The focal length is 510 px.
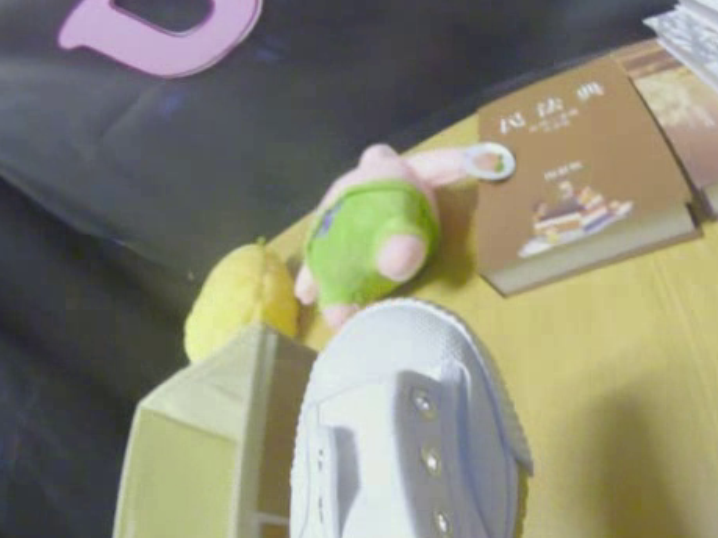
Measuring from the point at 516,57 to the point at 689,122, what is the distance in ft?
1.321

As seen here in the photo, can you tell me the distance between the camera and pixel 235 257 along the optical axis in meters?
0.644

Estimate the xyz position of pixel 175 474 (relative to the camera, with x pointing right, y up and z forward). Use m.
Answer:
(-0.163, -0.183, 0.382)

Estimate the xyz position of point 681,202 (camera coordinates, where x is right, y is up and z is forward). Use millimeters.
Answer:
(202, 62, 288)

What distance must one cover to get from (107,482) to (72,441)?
3.87 inches

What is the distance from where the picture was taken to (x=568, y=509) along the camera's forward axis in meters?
0.258

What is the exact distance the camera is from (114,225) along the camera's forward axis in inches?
37.37

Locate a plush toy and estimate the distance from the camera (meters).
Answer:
(369, 235), 0.430 meters

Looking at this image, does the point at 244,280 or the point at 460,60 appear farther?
the point at 460,60

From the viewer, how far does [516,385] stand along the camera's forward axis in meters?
0.341

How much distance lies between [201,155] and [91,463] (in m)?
0.608

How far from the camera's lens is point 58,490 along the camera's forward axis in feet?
2.190

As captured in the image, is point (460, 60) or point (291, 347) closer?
point (291, 347)

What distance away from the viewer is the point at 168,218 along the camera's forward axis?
94.2cm

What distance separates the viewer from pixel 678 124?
1.106ft

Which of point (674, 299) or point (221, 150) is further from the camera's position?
point (221, 150)

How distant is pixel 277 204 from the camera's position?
920mm

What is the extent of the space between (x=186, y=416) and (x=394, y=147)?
1.925ft

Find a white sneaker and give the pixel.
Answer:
(404, 466)

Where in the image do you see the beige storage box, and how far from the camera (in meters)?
(193,537), 0.356 meters
